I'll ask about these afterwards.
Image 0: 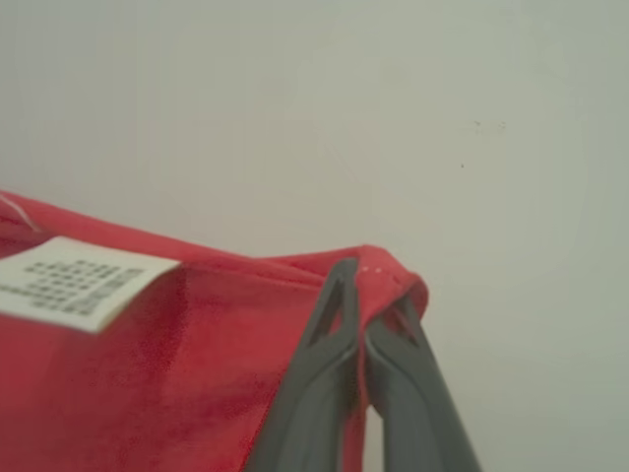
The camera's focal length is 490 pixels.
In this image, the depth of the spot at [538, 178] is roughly 9.5 inches.
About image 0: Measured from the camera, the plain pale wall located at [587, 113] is 9.4 inches away.
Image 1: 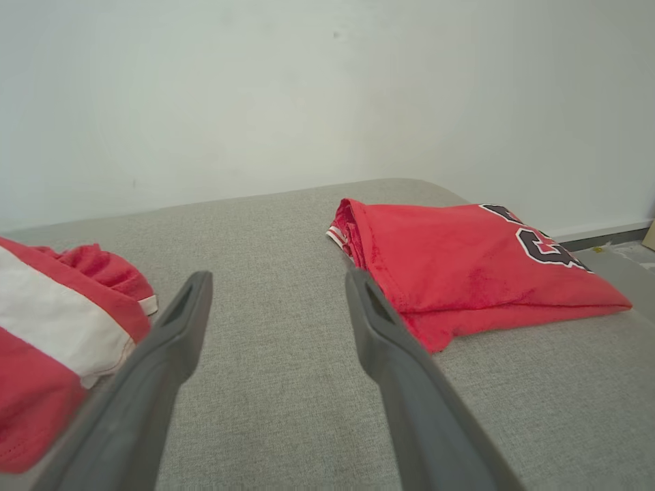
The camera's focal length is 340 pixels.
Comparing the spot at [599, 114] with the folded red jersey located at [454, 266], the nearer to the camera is the folded red jersey located at [454, 266].
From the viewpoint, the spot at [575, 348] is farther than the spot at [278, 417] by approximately 2.2 inches.
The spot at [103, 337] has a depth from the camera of 7.2 inches.
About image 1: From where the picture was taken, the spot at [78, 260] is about 8.8 inches away.
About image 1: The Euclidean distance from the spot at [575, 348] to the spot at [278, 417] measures 8.3 inches.
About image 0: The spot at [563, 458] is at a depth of 10.8 inches.
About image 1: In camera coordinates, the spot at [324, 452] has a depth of 6.9 inches.
